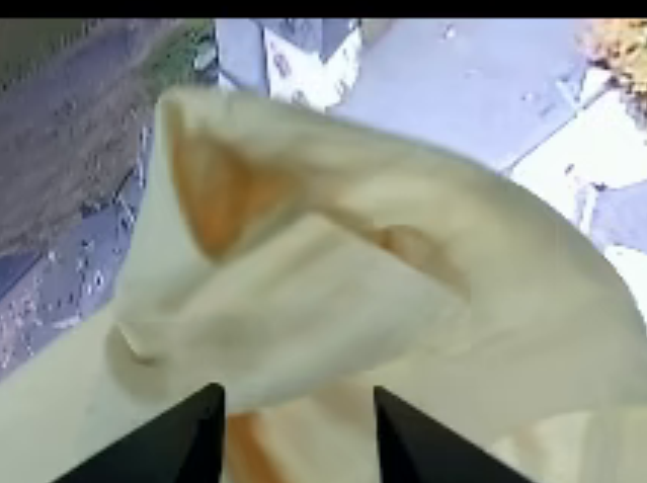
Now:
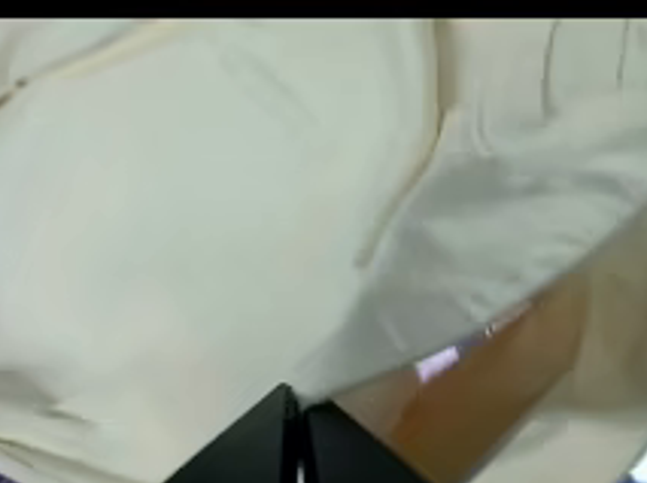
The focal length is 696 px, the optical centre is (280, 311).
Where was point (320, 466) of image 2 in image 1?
on the gripper
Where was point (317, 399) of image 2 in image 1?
on the gripper
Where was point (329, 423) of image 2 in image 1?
on the gripper
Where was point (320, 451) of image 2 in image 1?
on the gripper
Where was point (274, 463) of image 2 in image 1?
on the gripper
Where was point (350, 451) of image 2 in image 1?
on the gripper
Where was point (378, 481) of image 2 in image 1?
on the gripper
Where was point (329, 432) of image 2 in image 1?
on the gripper
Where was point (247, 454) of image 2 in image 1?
on the gripper
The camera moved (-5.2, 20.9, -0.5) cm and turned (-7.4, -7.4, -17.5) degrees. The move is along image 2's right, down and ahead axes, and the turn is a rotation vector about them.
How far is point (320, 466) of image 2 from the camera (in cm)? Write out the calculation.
Same point in image 1: it moves with the camera, so can't triangulate
Depth by eye ~ 12.4 cm
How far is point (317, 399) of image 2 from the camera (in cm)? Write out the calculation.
Same point in image 1: it moves with the camera, so can't triangulate
Depth by eye ~ 15.1 cm
